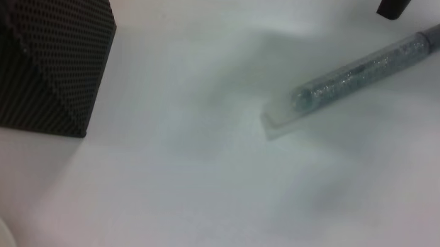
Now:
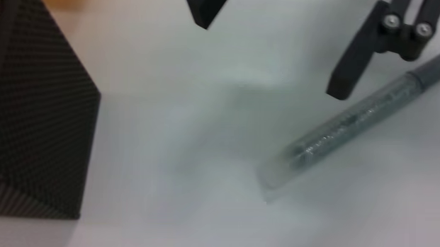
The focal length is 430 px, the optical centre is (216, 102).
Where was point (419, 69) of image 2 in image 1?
[429, 31]
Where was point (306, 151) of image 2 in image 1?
[313, 94]
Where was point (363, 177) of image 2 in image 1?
[366, 125]
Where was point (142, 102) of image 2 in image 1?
[155, 38]
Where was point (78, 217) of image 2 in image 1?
[84, 135]
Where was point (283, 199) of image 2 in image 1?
[286, 138]
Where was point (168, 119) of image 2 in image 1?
[180, 56]
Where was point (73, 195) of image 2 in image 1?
[82, 110]
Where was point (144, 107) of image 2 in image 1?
[158, 42]
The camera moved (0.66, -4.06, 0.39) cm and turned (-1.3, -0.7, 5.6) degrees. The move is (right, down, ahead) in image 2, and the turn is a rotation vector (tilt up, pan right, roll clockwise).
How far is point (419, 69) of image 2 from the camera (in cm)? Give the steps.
Same point in image 1: (429, 31)
Lens distortion: small
Corrected for the turn = (429, 31) rotated by (1.3, 0.7, -5.6) degrees = (428, 0)
Disparity in y = 0 - 69 = -69 px
Pixels from centre = 0 - 102 = -102 px
Depth = (focal length * move down - pixels from centre * move ahead) / disparity = (430 * (-4.06) - (-102) * 0.39) / (-69) = (-1745.8 - (-39.78)) / (-69) = -1706.02 / (-69) = 24.7 cm
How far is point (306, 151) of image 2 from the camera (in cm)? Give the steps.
Same point in image 1: (313, 94)
Lens distortion: small
Corrected for the turn = (313, 94) rotated by (1.3, 0.7, -5.6) degrees = (317, 74)
Disparity in y = 74 - 151 = -77 px
Pixels from centre = 74 - 102 = -28 px
Depth = (focal length * move down - pixels from centre * move ahead) / disparity = (430 * (-4.06) - (-28) * 0.39) / (-77) = (-1745.8 - (-10.92)) / (-77) = -1734.88 / (-77) = 22.5 cm
